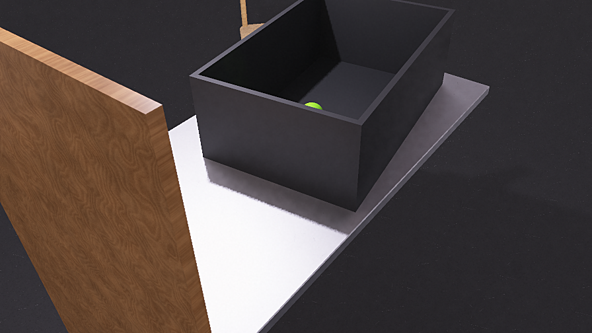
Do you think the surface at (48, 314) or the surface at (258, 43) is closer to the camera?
the surface at (258, 43)
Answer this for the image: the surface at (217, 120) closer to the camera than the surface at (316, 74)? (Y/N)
Y
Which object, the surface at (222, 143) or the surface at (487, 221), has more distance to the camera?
the surface at (487, 221)
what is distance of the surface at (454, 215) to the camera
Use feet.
7.5 feet
